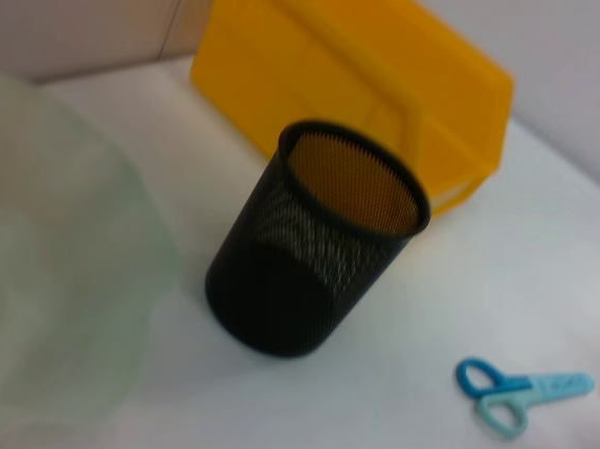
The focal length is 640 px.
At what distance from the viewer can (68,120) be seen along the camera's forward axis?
0.317m

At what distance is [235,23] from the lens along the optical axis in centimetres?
44.9

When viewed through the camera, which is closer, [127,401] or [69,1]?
[127,401]

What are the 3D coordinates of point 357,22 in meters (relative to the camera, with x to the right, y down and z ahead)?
(0.047, -0.166, 0.529)

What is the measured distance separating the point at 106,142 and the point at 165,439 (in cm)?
14.8

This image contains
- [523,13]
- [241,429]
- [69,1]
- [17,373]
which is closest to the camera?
[17,373]

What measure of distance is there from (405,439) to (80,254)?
0.644ft

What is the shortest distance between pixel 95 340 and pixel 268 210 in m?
0.098

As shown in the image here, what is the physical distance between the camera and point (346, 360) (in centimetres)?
36.9

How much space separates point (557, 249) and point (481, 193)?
84mm

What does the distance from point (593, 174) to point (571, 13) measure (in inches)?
7.42

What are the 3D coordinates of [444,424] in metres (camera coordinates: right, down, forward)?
(0.082, 0.115, 0.369)

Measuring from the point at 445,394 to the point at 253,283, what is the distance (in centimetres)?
14.8

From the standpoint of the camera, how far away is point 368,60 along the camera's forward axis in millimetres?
388

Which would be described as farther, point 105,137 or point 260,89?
point 260,89

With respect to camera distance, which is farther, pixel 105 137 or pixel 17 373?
pixel 105 137

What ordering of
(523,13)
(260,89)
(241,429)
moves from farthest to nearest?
1. (523,13)
2. (260,89)
3. (241,429)

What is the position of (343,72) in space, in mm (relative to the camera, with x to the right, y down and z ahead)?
(28, -96, 403)

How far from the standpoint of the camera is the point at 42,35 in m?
0.399

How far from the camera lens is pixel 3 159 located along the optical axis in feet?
1.045

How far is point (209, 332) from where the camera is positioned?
1.106 ft

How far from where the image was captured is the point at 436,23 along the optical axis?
1.618 feet

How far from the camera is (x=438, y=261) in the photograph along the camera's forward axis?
488 millimetres
